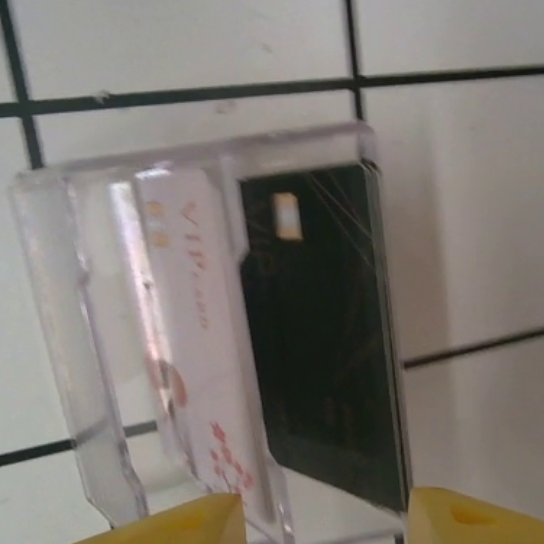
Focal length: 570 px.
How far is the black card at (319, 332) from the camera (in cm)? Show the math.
Real span: about 8.5 cm
Edges: (304, 169), (334, 486)
Span in pixels = sqrt((334 - 304)^2 + (486 - 169)^2) = 318 px
Distance from the camera = focal length * real span / span in pixels = 570 * 8.5 / 318 = 15.2 cm
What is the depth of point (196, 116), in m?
0.172
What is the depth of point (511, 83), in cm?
20.5
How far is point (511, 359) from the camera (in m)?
0.227
